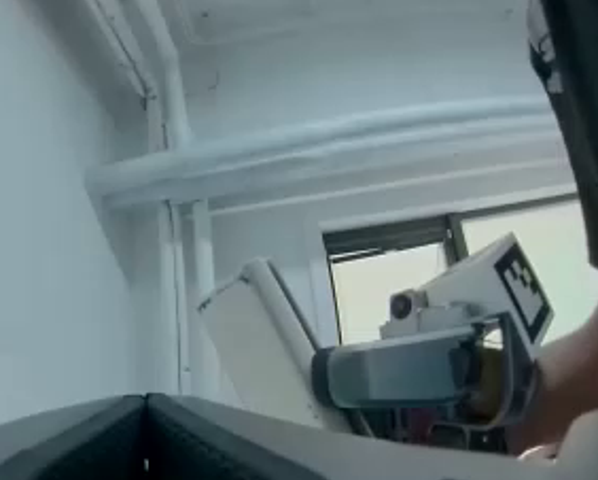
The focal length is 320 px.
What's the distance to point column 435, row 243 from the camera position? In meters, please. Approx. 2.2 meters
Tell me the distance from the camera to point column 255, row 77. In meters, please. Approx. 1.9 meters
distance camera point column 342, row 22
In meters, please. Approx. 2.1 meters
Which is at a greater distance from the camera, point column 155, row 39 or point column 128, row 105? Point column 128, row 105
For this image, determine the depth of point column 338, row 103. In meters, please. Approx. 1.9 meters
What is the distance between the camera and point column 219, row 264? In meters, please. Approx. 1.7 meters
For the log: distance between point column 342, row 22 and point column 219, row 264? In meters, please. Approx. 1.8 meters
Straight-line distance, point column 435, row 243 to point column 128, row 105? In meters, please. Approx. 2.2 meters
